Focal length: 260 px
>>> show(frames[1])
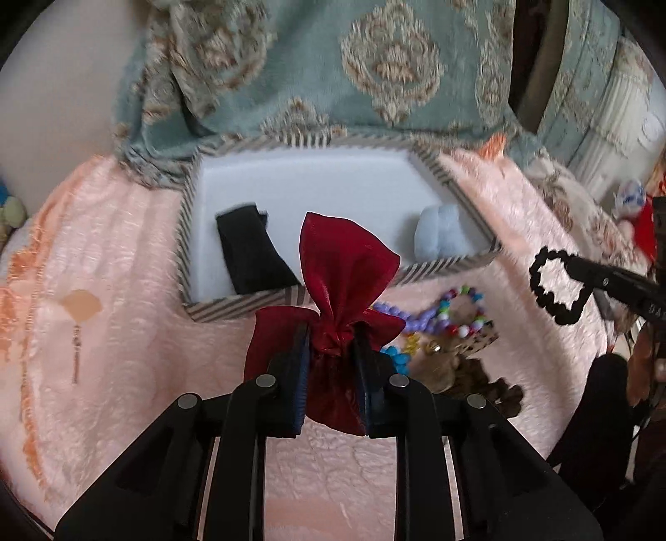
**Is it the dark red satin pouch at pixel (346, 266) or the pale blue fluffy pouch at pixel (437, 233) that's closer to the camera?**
dark red satin pouch

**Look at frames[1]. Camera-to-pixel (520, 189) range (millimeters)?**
432

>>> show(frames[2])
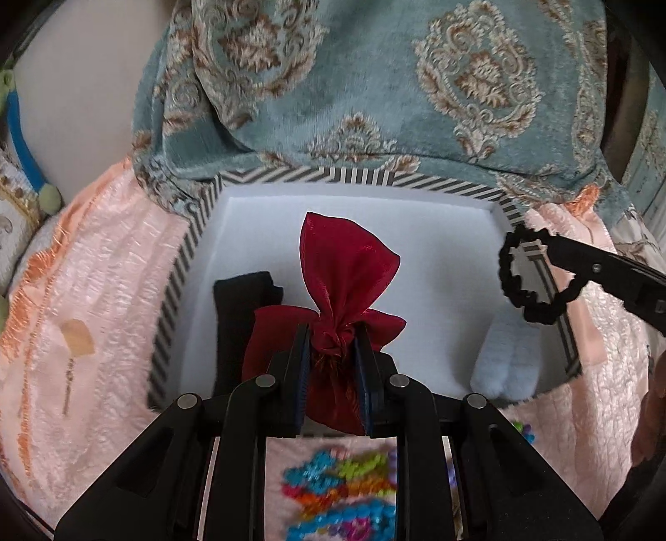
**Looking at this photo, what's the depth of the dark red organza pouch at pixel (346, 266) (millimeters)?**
112

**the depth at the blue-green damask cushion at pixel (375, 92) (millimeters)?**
250

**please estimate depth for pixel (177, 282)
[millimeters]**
171

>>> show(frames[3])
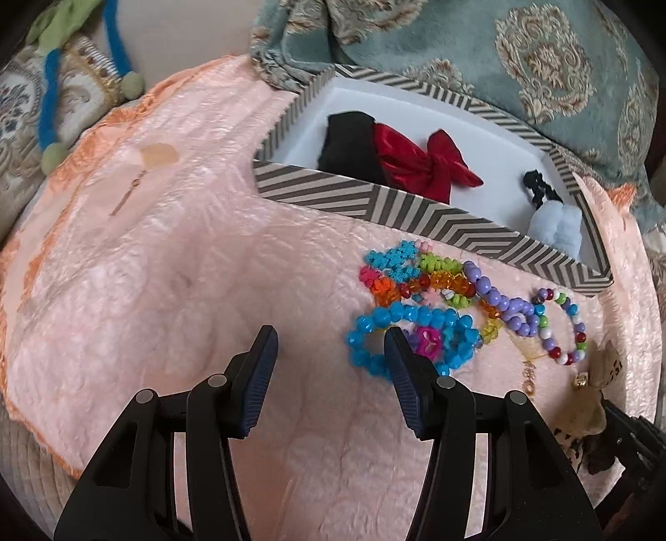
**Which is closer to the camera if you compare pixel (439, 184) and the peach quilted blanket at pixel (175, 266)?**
peach quilted blanket at pixel (175, 266)

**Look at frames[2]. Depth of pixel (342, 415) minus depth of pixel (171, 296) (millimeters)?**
-58

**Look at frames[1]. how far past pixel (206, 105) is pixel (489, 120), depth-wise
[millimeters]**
185

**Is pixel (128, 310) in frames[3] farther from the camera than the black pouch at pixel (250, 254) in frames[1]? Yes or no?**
No

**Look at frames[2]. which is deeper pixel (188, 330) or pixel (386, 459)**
pixel (188, 330)

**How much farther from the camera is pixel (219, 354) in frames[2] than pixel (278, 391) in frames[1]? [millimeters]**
62

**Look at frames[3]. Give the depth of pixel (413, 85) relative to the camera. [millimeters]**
249

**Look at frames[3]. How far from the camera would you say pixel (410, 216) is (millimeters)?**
155

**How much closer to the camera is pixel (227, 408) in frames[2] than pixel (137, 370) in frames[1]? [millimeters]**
71

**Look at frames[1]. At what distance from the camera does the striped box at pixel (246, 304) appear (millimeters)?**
182

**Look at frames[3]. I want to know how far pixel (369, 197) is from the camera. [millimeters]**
150

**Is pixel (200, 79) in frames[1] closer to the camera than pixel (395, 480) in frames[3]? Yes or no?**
No

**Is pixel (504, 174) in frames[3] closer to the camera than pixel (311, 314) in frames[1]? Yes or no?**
No

